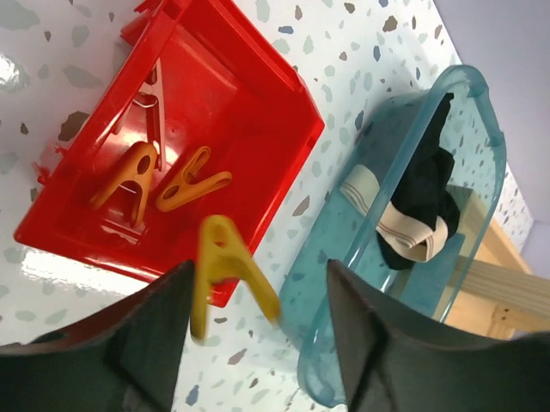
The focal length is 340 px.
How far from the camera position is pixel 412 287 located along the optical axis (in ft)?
1.530

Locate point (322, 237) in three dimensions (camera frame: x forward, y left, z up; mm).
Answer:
(376, -47, -32)

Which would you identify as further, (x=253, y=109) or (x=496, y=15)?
(x=496, y=15)

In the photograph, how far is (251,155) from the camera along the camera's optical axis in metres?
0.255

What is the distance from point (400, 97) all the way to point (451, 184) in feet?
0.605

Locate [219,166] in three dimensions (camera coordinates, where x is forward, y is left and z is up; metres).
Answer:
(0.270, 0.049, 0.034)

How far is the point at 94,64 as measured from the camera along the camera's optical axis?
206 mm

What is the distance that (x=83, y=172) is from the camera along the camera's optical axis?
0.485 feet

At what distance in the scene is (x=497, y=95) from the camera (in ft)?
1.667

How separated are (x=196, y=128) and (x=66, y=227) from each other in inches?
5.05

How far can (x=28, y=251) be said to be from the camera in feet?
0.682

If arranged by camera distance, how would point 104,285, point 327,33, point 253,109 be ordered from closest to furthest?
point 104,285
point 253,109
point 327,33

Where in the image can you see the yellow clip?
[225,266]

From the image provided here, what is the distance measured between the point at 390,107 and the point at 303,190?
135mm

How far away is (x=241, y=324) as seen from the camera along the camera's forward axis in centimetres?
33.1

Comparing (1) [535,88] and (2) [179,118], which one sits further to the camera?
(1) [535,88]

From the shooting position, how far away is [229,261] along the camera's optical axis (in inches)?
5.77

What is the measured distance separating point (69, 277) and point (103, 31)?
0.531 ft
